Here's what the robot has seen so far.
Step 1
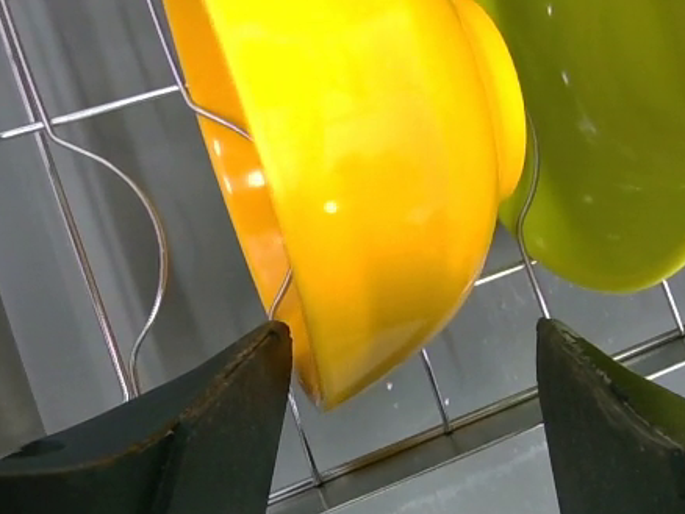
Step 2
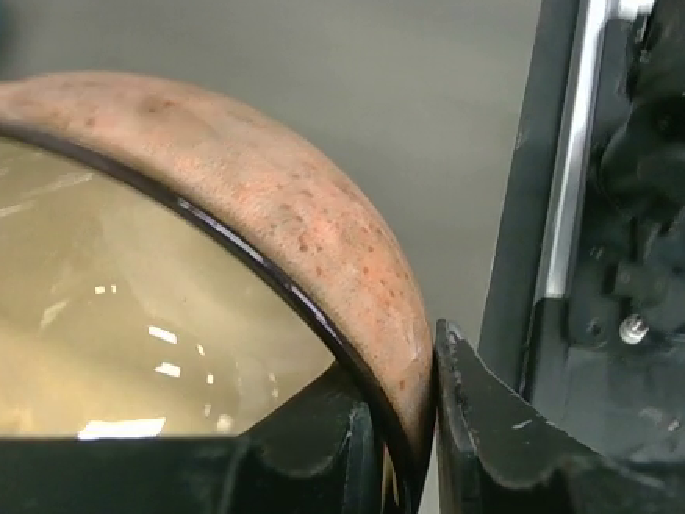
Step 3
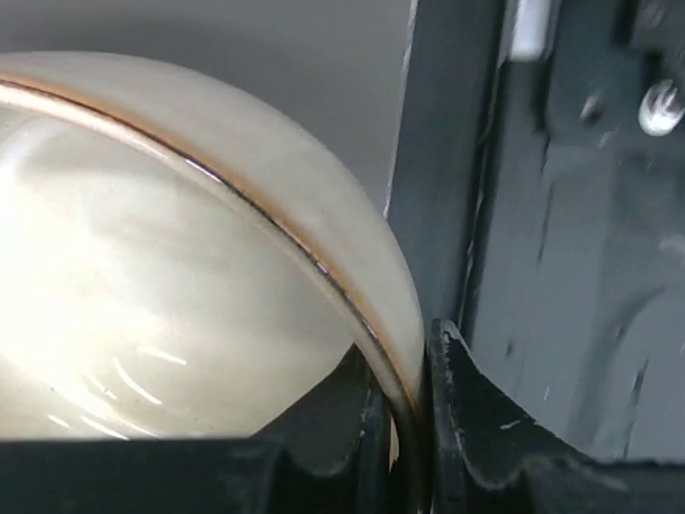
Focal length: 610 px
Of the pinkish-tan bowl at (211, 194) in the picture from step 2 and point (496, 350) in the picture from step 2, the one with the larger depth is point (496, 350) in the picture from step 2.
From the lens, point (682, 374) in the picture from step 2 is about 30.0 cm away.
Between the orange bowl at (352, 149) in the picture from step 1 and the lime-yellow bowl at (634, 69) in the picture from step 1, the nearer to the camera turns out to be the orange bowl.
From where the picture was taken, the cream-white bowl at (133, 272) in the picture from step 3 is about 16.7 cm away.
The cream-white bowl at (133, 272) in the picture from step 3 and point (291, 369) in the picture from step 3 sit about 4.9 cm from each other.
